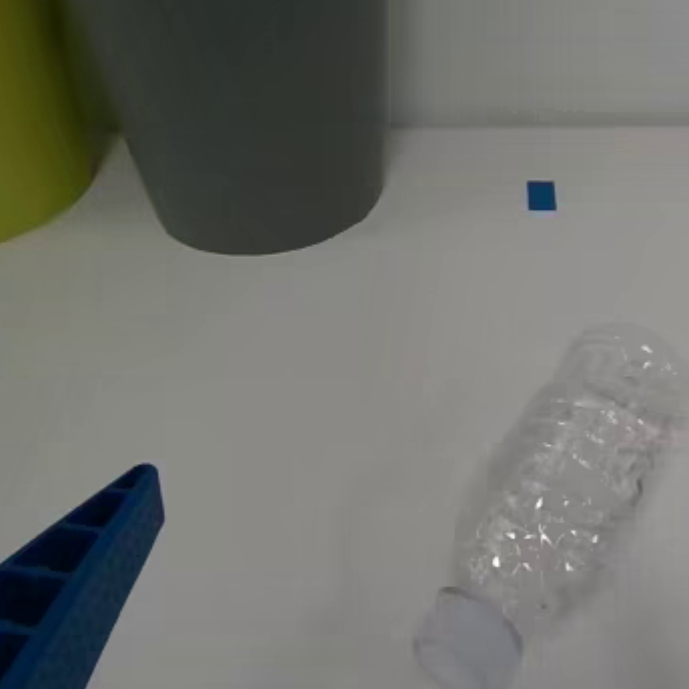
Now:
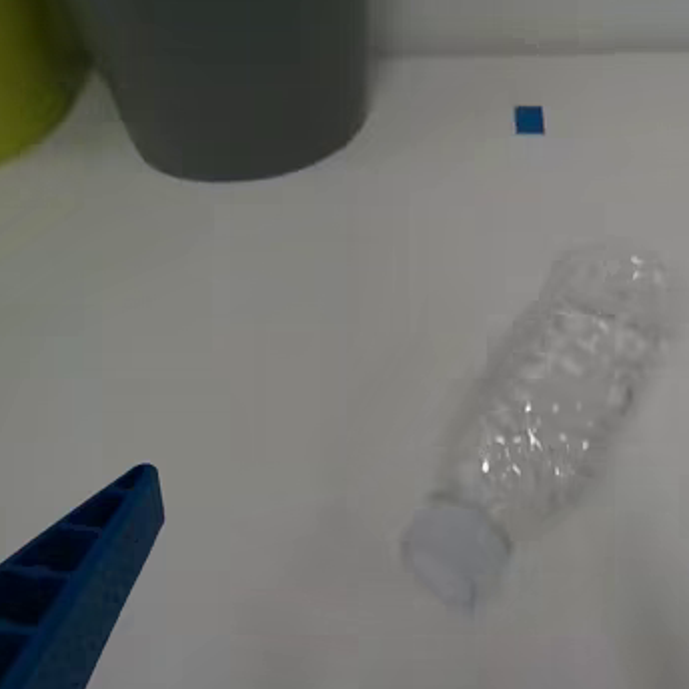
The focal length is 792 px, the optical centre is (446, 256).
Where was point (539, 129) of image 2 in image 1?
[551, 206]
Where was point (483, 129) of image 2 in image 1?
[497, 205]
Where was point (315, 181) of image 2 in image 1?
[332, 257]
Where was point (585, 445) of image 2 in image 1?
[596, 539]
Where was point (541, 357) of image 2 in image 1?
[552, 449]
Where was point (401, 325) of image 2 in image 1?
[415, 409]
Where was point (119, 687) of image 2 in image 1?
out of view
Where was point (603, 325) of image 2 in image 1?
[612, 416]
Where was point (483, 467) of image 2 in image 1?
[494, 562]
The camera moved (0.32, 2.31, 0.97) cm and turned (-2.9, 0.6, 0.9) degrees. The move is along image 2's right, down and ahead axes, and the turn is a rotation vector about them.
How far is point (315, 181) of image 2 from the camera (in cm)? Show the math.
Same point in image 1: (332, 257)
Lens distortion: small
With the camera's turn undone = (332, 257) rotated by (2.9, -0.6, -0.9) degrees = (323, 219)
Parallax in y = 219 − 181 = 38 px
Pixels from centre = 219 − 256 = -37 px
Depth = (focal length × move down − pixels from centre × move ahead) ÷ parallax = (792 × 2.31 − (-37) × 0.97) ÷ 38 = (1829.52 − (-35.89)) ÷ 38 = 1865.41 ÷ 38 = 49.1 cm
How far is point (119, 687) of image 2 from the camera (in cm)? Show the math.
Same point in image 1: out of view, so can't triangulate
Depth by eye ≈ 25.3 cm
